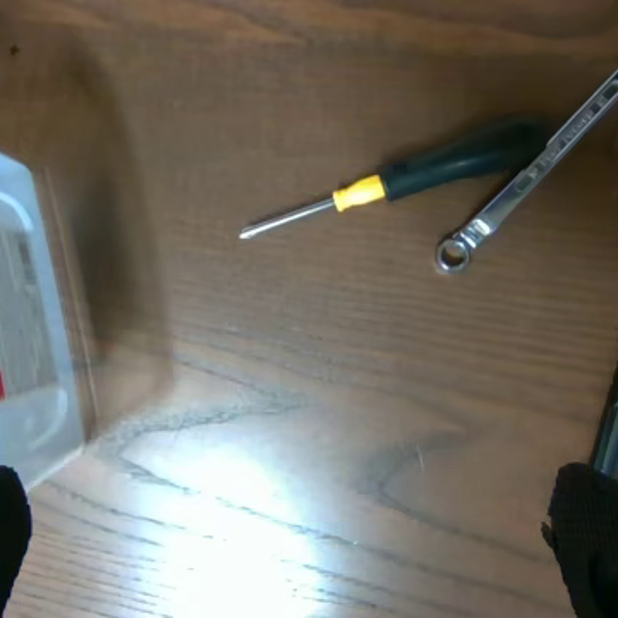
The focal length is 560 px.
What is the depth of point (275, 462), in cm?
28.5
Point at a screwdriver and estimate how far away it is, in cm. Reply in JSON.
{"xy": [502, 145], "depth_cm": 25.1}
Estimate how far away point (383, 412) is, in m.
0.276
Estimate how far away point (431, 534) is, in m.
0.272
